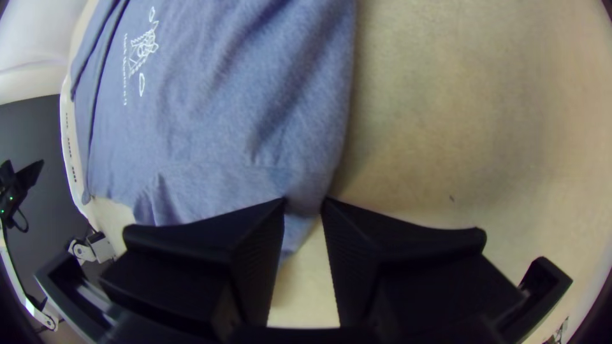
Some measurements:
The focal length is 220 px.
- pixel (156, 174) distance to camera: 15.4 centimeters
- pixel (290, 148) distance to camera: 10.6 centimeters
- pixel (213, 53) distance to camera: 11.4 centimeters
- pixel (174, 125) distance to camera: 13.6 centimeters
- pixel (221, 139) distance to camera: 12.1 centimeters
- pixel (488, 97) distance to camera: 7.6 centimeters
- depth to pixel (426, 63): 8.4 centimeters
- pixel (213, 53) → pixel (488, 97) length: 15.0 centimeters
